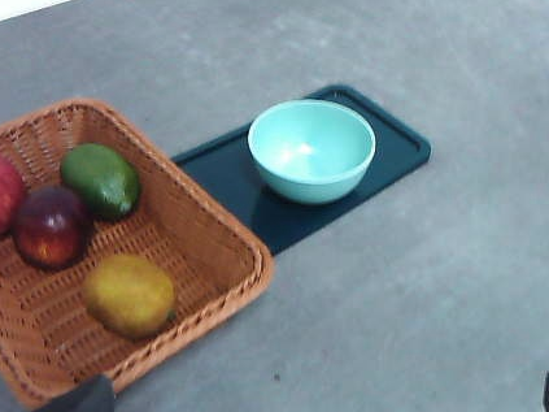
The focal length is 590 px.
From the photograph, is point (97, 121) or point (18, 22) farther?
point (18, 22)

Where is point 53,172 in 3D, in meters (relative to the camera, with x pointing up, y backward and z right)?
(0.031, -0.593, -0.209)

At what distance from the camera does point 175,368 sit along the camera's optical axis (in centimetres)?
45.6

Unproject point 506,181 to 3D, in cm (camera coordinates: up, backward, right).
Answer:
(2.6, -60.2, 24.3)

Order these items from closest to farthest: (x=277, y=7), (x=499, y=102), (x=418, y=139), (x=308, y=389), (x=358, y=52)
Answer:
(x=308, y=389) < (x=418, y=139) < (x=499, y=102) < (x=358, y=52) < (x=277, y=7)

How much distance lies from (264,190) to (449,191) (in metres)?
0.189

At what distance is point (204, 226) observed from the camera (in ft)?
1.622

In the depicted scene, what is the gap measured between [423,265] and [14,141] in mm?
387

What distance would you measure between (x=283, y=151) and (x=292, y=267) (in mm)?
140

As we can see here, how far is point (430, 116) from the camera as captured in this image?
682 mm

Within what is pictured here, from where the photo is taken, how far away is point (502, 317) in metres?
0.480

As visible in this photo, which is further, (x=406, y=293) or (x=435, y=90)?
(x=435, y=90)

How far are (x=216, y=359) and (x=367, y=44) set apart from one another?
499mm

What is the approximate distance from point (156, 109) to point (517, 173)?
15.90 inches

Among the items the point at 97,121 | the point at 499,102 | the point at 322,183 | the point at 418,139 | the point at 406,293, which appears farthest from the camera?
the point at 499,102

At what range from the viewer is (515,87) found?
0.720m

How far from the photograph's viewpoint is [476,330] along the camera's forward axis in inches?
18.58

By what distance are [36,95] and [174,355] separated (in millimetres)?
388

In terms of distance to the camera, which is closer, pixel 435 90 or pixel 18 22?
pixel 435 90

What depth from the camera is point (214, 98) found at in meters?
0.707

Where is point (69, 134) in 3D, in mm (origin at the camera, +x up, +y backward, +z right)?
(67, -596, -195)

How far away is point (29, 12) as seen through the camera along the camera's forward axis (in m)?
0.834

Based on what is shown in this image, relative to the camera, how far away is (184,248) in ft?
1.711
